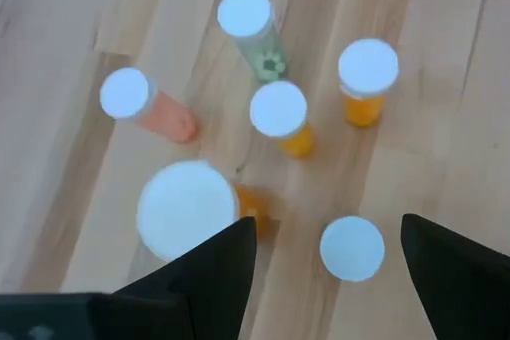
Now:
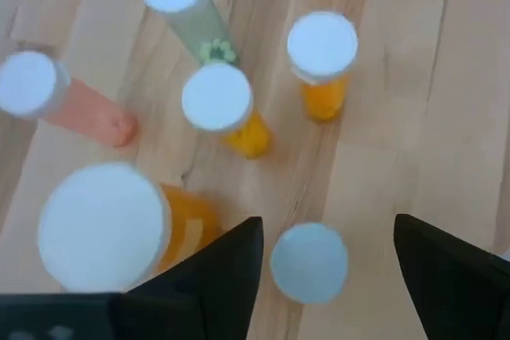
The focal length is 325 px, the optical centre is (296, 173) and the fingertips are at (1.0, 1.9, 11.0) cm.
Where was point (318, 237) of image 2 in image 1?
[357, 228]
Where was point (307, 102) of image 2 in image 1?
[350, 112]
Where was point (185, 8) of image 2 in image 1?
[252, 35]
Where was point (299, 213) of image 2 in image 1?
[338, 207]
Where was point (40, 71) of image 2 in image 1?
[136, 85]
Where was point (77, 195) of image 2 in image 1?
[168, 185]
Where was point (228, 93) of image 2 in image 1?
[288, 107]
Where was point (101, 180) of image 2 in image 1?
[187, 173]
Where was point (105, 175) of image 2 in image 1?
[190, 169]
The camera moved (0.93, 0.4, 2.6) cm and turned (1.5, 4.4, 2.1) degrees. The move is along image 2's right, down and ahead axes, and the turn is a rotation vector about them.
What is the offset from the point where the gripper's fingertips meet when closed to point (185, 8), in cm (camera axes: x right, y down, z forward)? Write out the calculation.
In image 1: (252, 35)
Lens distortion: small
Corrected for the turn = (252, 35) rotated by (-1.5, -4.4, -2.1) degrees = (222, 45)
Disparity in x = 222 - 185 = 37 px
Pixels from centre = 222 - 296 = -74 px
Depth = (focal length · move right - pixels from centre · move ahead) / disparity = (325 · 0.93 - (-74) · 2.6) / 37 = (302.25 - (-192.4)) / 37 = 494.65 / 37 = 13.4 cm
Right of the camera = (x - centre x) · depth / focal length = (185 - 296) · 13.4 / 325 = -4.6 cm
Down from the camera = (y - centre y) · depth / focal length = (8 - 173) · 13.4 / 325 = -6.8 cm
Offset = (right, down, depth) - fingertips = (-4.6, -6.8, 13.4) - (1.0, 1.9, 11.0) = (-5.6, -8.7, 2.4) cm
Would the fingertips close on that exact spot? no
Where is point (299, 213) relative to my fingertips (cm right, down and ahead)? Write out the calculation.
In image 1: (338, 207)
Lens distortion: small
Corrected for the turn = (338, 207) rotated by (-1.5, -4.4, -2.1) degrees = (314, 214)
Disparity in x = 314 - 299 = 15 px
Pixels from centre = 314 - 296 = 18 px
Depth = (focal length · move right - pixels from centre · move ahead) / disparity = (325 · 0.93 - 18 · 2.6) / 15 = (302.25 - 46.8) / 15 = 255.45 / 15 = 17.0 cm
Right of the camera = (x - centre x) · depth / focal length = (299 - 296) · 17.0 / 325 = 0.2 cm
Down from the camera = (y - centre y) · depth / focal length = (213 - 173) · 17.0 / 325 = 2.1 cm
Offset = (right, down, depth) - fingertips = (0.2, 2.1, 17.0) - (1.0, 1.9, 11.0) = (-0.8, 0.2, 6.0) cm
Would the fingertips close on that exact spot? no
